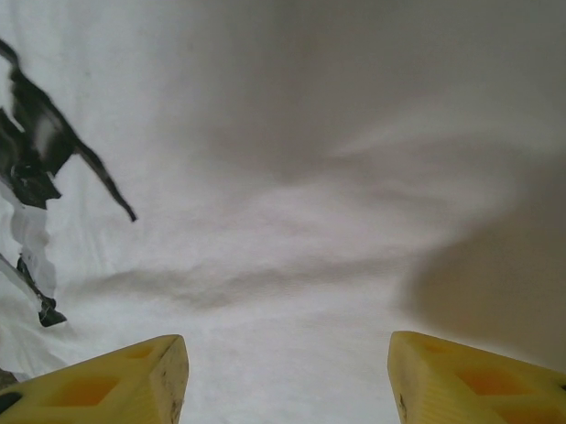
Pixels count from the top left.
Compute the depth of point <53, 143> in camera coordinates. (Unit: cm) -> 16.5 cm.
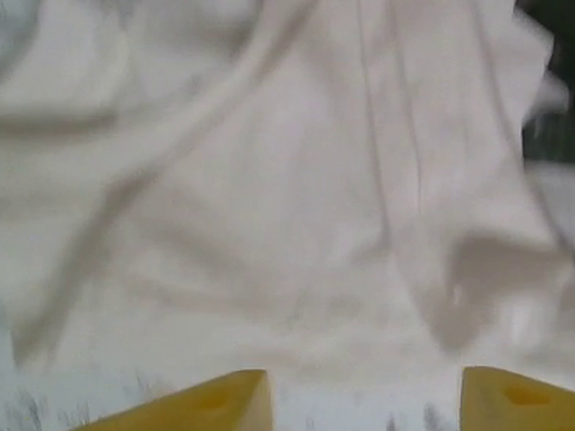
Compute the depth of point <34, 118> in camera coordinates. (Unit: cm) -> 21.6 cm.
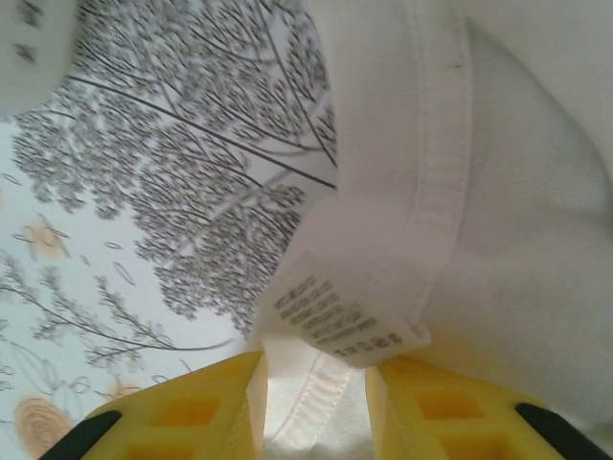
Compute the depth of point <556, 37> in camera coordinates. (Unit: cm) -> 6.9 cm.
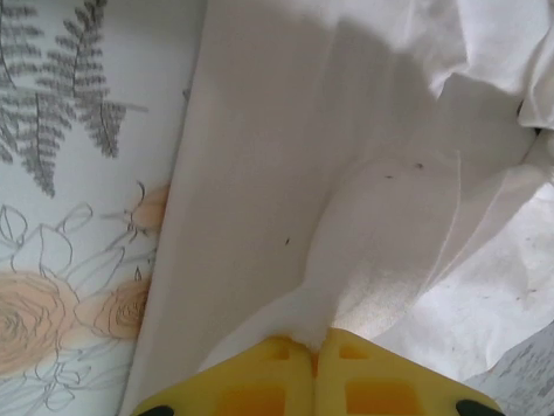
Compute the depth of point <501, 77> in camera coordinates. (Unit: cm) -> 19.4 cm.
